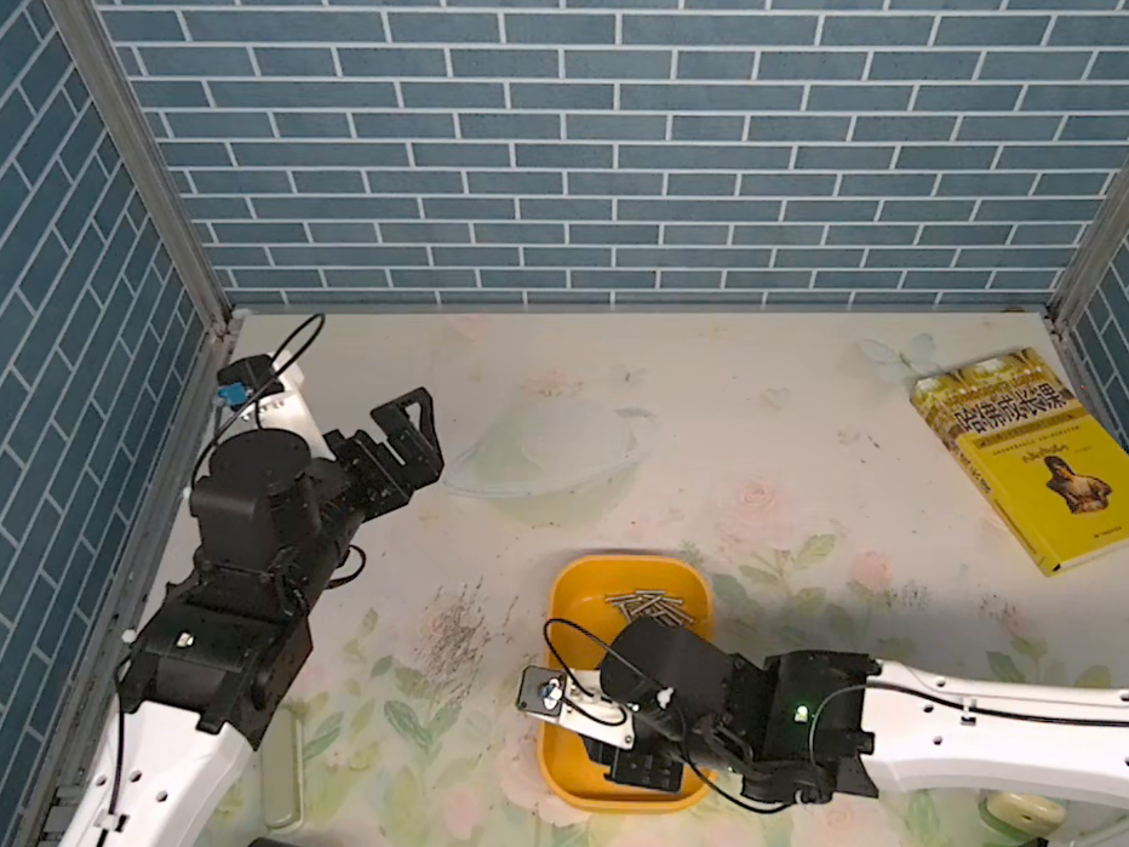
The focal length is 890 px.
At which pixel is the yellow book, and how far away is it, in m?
(1071, 496), 1.006 m
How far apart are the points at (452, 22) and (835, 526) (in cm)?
69.9
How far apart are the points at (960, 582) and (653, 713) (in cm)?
55.0
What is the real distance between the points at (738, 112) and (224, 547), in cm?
76.1
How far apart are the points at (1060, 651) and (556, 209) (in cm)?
76.6
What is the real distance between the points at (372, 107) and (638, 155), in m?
0.317
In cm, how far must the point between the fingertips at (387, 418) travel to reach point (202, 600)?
22.5
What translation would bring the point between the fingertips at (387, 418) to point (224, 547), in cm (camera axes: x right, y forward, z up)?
-4.0, -21.6, -6.7
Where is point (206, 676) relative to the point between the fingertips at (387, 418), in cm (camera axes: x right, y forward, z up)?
-4.0, -24.0, -13.4
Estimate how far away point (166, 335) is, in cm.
114.6
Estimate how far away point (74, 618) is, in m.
0.949
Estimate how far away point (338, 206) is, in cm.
113.5
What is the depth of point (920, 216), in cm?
115.7
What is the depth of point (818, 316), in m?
1.257
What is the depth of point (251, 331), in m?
1.219
